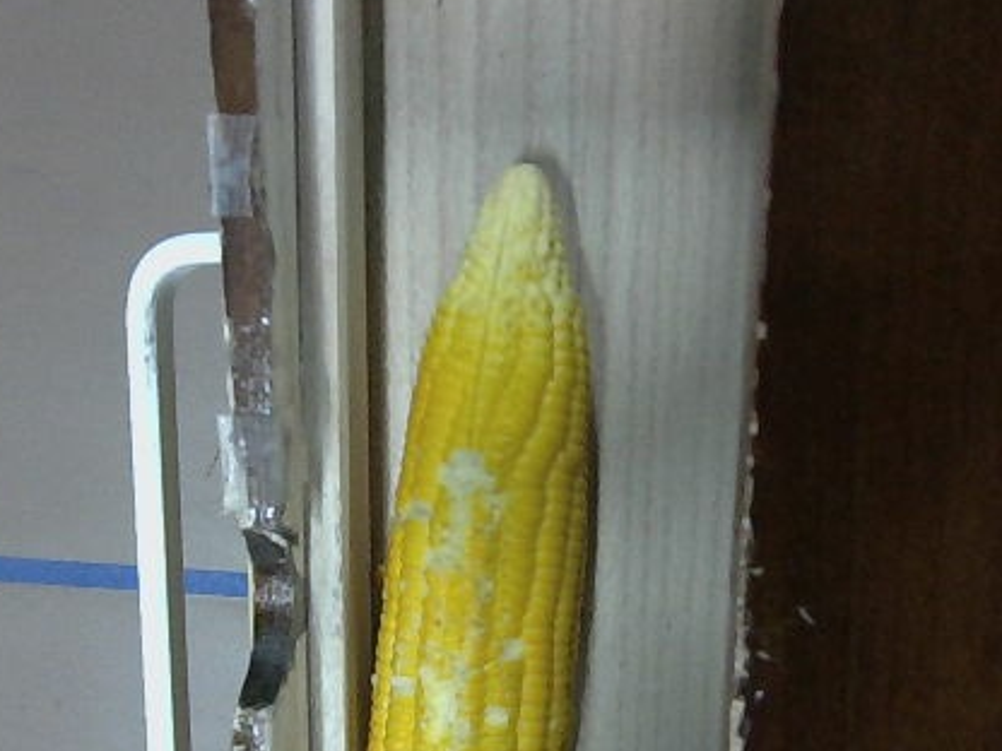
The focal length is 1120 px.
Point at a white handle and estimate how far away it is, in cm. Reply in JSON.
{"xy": [184, 253], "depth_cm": 27.7}
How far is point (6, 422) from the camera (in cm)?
43.7
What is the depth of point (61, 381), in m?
0.433
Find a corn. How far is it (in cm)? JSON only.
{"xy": [490, 530], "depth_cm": 26.9}
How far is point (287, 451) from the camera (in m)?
0.254
